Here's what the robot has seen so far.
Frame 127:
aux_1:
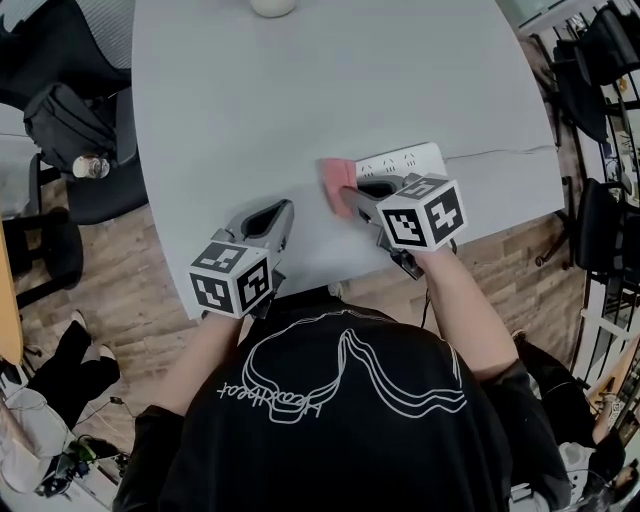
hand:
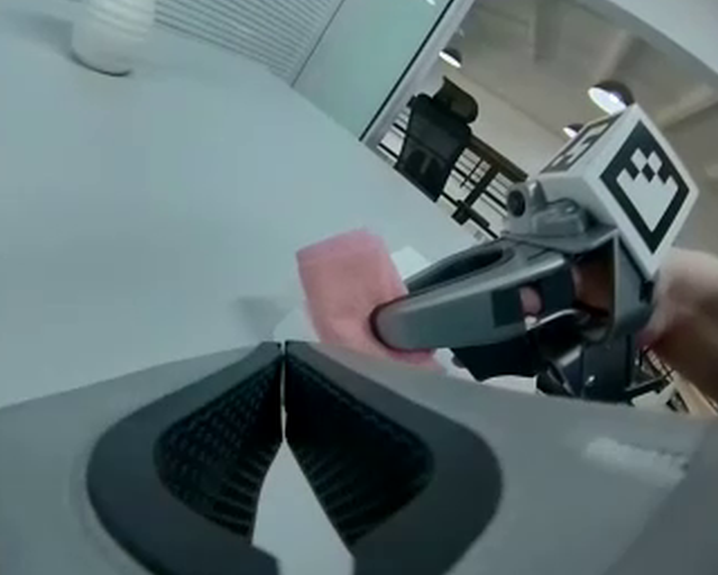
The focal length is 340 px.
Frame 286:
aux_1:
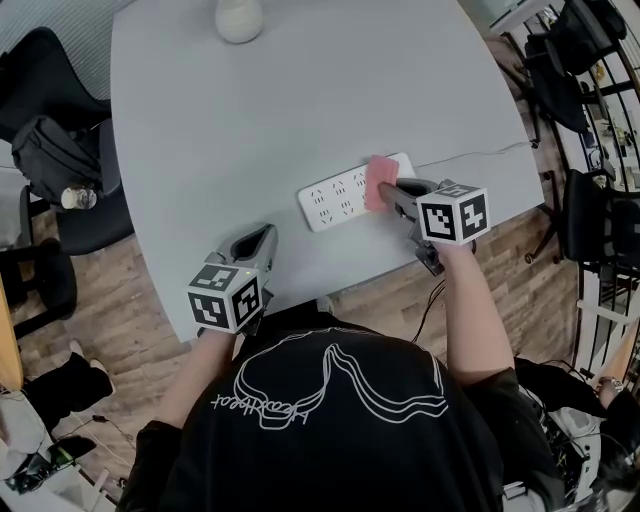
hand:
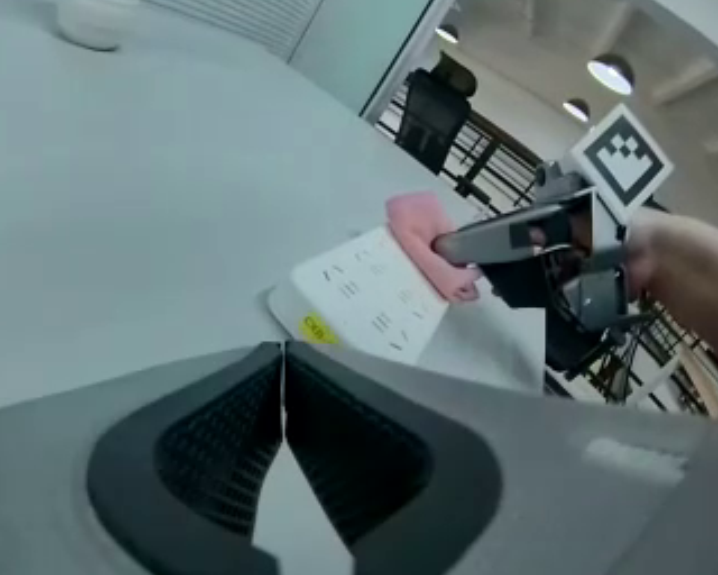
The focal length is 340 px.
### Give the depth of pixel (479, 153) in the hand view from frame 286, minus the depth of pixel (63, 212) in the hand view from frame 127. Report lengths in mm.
1910 mm

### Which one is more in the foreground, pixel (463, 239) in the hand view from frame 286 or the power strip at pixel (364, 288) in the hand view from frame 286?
the power strip at pixel (364, 288) in the hand view from frame 286

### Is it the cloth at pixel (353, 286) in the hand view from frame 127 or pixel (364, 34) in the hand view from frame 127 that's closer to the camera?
the cloth at pixel (353, 286) in the hand view from frame 127

